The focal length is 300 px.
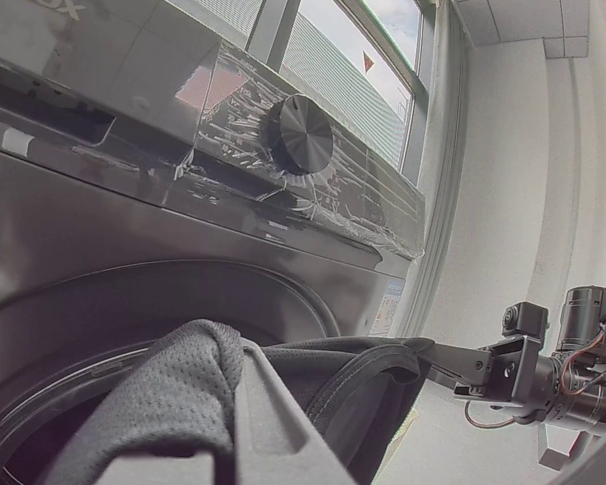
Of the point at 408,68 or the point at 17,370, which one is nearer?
the point at 17,370

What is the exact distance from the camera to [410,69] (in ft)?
6.179

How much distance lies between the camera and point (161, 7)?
126 mm

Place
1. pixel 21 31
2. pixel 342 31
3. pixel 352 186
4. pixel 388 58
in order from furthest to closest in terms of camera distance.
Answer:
pixel 388 58
pixel 342 31
pixel 352 186
pixel 21 31

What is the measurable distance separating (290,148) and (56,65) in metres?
0.149

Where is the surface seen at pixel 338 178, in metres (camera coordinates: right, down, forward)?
(0.032, -0.055, 0.265)

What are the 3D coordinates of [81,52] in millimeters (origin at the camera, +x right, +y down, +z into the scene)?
(-102, -89, 97)

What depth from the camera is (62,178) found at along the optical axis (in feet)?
0.374

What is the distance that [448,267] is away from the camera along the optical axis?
231.2cm

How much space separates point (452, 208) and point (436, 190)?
41.6cm

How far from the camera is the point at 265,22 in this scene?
0.957 metres

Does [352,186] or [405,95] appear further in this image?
[405,95]

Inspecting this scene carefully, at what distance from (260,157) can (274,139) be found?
0.055 ft

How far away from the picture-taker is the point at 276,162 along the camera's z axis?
0.204 m

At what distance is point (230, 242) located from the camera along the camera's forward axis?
7.90 inches

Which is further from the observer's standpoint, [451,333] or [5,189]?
[451,333]

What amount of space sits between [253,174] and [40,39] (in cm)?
14.6

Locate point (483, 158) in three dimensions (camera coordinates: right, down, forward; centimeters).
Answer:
(142.3, -57.9, 220.1)

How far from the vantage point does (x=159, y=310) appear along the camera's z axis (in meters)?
0.185

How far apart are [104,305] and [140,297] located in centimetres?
2.3

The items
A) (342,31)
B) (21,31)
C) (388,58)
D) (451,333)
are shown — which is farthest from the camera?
(451,333)

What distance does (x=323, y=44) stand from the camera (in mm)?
1268

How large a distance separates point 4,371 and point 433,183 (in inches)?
82.95
